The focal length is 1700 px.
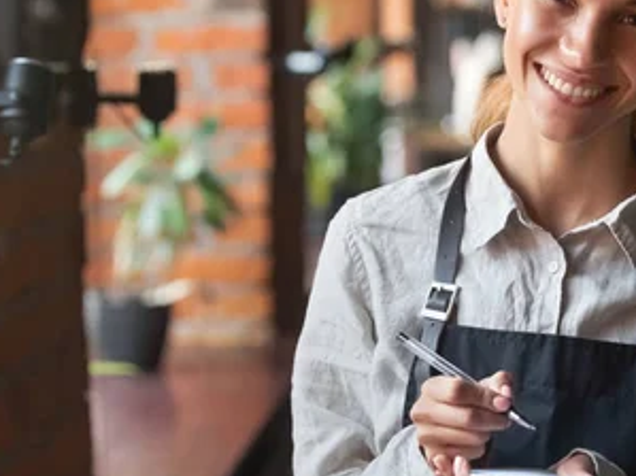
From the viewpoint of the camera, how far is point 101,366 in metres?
3.28

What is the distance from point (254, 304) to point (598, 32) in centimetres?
271

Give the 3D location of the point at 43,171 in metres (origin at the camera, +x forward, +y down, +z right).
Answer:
(1.95, -0.08, -0.31)

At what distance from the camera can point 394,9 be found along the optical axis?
949 centimetres

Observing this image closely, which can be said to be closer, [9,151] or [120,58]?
[9,151]

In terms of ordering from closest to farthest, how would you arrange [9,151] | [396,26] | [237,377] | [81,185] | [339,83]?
1. [9,151]
2. [81,185]
3. [237,377]
4. [339,83]
5. [396,26]

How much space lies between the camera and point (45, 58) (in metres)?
1.99

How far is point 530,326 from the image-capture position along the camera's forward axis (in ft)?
4.71

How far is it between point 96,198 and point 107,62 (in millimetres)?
330

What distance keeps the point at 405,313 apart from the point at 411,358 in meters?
0.04

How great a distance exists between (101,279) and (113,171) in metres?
0.31

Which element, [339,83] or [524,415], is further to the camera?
[339,83]

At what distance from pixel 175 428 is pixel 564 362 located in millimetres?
1743

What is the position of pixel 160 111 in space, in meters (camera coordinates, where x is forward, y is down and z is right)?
(2.14, -0.16, -0.20)

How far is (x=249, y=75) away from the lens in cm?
396

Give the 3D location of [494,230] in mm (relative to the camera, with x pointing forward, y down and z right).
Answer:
(1455, -6, 152)

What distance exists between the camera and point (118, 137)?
12.2 ft

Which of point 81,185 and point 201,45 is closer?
point 81,185

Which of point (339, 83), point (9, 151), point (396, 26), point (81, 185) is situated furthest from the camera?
point (396, 26)

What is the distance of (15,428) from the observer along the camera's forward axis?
72.0 inches

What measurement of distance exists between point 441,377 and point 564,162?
301mm

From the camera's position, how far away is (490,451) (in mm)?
1418

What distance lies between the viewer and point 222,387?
3.49 m
